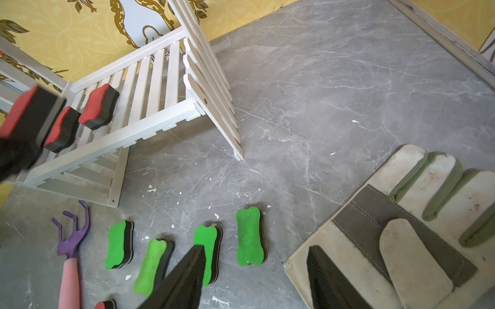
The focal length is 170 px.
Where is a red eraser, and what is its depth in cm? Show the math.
Pixel: (97, 115)
Edges: (90, 128), (109, 85)
Size in pixels = √((109 − 90)² + (128 − 85)²) = 47 px
Actual size ≈ 7.1 cm
Depth = focal length × actual size / size in pixels = 170 × 7.1 / 47 = 25.7 cm
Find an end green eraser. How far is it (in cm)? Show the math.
Pixel: (119, 256)
Edges: (108, 244), (132, 246)
Size in pixels = √((132 − 108)² + (246 − 244)²) = 24 px
Actual size ≈ 4.1 cm
Depth = focal length × actual size / size in pixels = 170 × 4.1 / 24 = 29.0 cm
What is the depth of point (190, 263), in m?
0.075
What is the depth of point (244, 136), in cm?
34.8
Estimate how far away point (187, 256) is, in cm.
7.9
